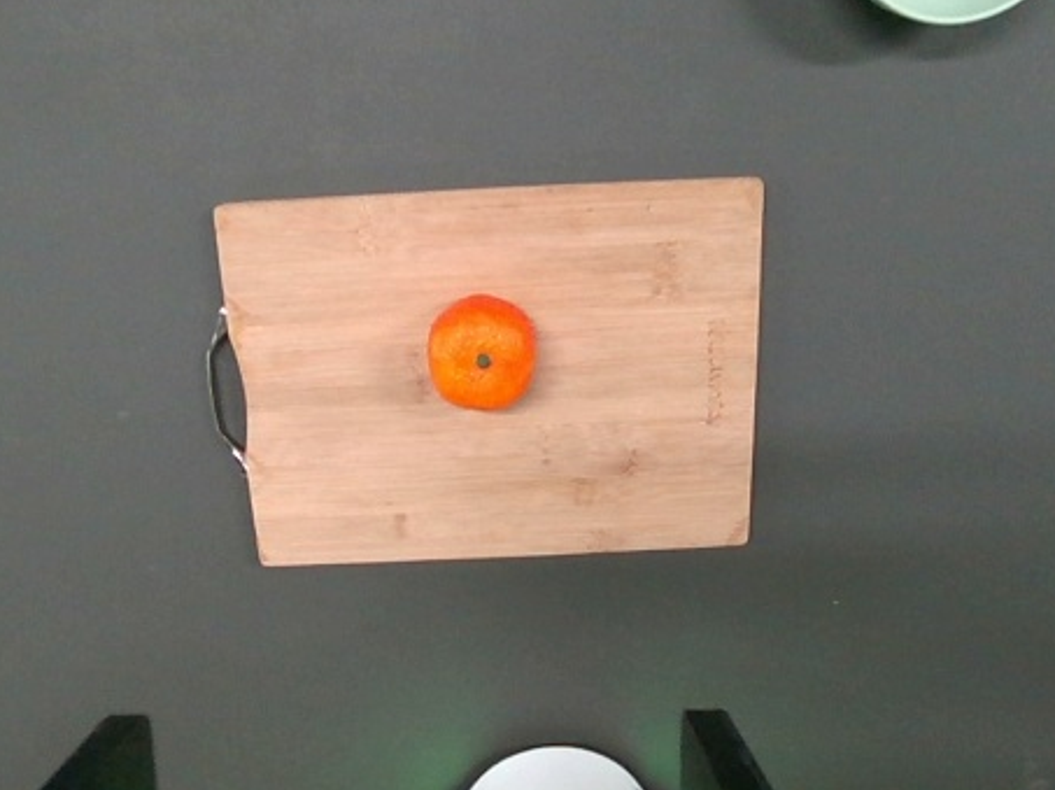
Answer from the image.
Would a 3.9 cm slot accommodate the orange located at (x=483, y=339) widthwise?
Nope.
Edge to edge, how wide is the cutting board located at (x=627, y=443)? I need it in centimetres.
32.3
